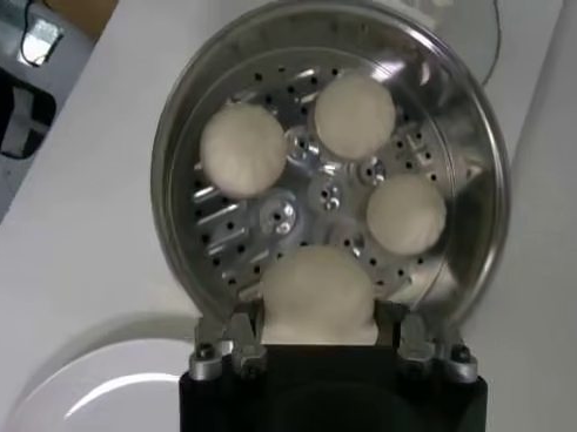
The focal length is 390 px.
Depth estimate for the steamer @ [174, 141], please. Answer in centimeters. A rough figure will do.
30 cm
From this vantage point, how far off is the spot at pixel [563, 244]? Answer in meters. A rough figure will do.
0.60 m
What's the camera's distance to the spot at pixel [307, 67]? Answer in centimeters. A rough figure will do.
37 cm
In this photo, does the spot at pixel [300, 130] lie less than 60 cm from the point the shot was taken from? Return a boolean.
True
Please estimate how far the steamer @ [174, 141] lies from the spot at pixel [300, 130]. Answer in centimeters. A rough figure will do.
12 cm
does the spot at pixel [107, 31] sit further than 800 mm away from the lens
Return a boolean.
False
